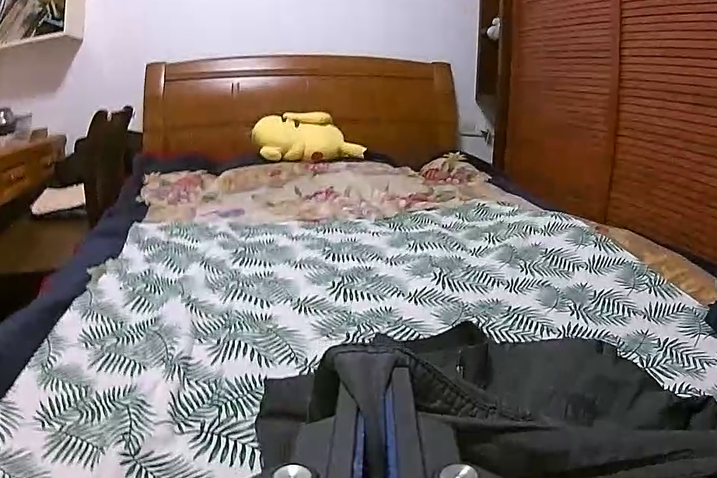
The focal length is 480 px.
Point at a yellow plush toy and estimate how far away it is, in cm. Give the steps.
Position in the image: (292, 136)
Opposite edges: (252, 136), (343, 136)
Size in pixels = 343 − 252 = 91 px
Real size ≈ 38.1 cm
Depth = focal length × real size ÷ size in pixels = 480 × 38.1 ÷ 91 = 201.0 cm
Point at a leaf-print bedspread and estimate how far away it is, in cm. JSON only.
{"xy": [136, 402], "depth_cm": 51.9}
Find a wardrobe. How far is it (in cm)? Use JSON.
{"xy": [684, 70], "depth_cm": 100.6}
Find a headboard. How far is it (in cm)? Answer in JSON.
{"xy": [390, 105], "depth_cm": 215.5}
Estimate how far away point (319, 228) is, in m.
1.283
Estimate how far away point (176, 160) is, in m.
1.780
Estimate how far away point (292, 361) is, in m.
0.655
